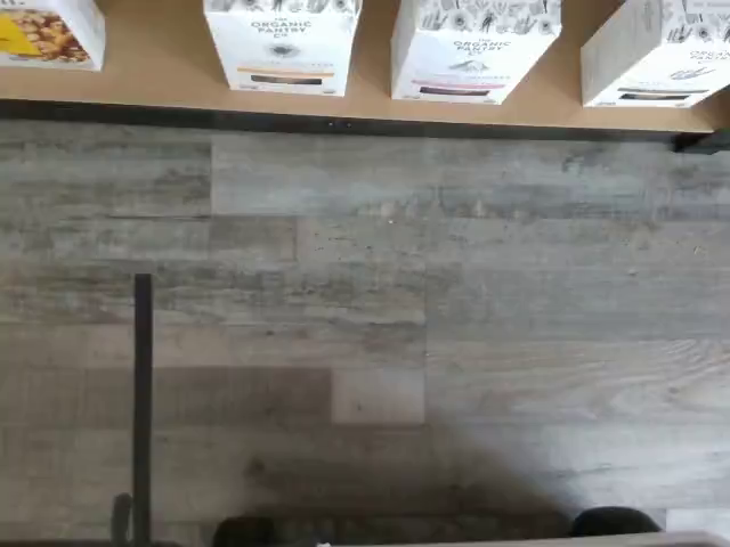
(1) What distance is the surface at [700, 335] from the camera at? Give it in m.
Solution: 0.823 meters
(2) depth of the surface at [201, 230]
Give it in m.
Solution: 0.780 meters
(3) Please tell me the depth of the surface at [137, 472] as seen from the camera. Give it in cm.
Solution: 75.8 centimeters
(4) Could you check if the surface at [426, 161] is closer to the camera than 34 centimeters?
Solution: no
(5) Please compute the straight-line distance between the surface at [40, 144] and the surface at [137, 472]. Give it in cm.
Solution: 37.8 centimeters
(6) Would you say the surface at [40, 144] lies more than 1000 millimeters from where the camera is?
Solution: no
